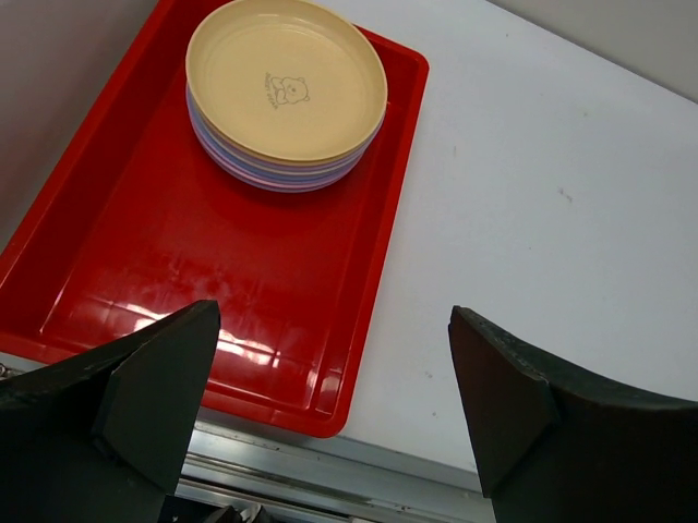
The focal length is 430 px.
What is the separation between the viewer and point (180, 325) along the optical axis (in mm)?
119

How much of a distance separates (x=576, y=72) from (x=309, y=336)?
2.031 ft

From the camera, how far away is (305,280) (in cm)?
45.3

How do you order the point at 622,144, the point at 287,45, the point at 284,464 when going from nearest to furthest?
the point at 284,464
the point at 287,45
the point at 622,144

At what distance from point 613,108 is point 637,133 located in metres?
0.055

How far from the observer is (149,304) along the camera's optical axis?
1.328ft

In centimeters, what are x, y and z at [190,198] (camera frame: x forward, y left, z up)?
(44.8, 16.6, 7.0)

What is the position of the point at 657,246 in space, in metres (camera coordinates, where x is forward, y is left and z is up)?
(0.612, -0.445, 0.027)

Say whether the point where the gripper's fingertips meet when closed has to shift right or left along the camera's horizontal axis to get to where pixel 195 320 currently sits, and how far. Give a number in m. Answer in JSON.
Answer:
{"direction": "left", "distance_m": 0.041}

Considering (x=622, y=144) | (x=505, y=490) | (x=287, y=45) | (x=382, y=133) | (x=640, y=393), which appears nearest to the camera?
(x=640, y=393)

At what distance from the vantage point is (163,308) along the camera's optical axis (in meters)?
0.407

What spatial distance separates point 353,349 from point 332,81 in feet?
0.918

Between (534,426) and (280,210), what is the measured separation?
1.362ft

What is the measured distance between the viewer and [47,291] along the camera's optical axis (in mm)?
367

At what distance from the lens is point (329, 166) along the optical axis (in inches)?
16.53

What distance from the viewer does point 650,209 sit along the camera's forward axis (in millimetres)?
633

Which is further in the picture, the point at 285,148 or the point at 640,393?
the point at 285,148

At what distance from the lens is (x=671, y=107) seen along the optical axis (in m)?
0.728

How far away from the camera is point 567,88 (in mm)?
670

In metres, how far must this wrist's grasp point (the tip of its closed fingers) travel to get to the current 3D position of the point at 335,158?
0.287

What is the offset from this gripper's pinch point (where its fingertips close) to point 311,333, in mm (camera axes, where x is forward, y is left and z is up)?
(286, 32, -53)

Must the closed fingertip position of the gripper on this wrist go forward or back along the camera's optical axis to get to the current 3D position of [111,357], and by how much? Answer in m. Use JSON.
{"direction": "back", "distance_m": 0.057}

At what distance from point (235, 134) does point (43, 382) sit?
0.351m

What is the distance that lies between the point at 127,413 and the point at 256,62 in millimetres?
424

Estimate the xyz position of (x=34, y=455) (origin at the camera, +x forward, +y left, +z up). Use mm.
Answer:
(65, 48, -29)

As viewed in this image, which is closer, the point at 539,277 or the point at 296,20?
the point at 296,20

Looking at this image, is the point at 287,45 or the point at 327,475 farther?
the point at 287,45
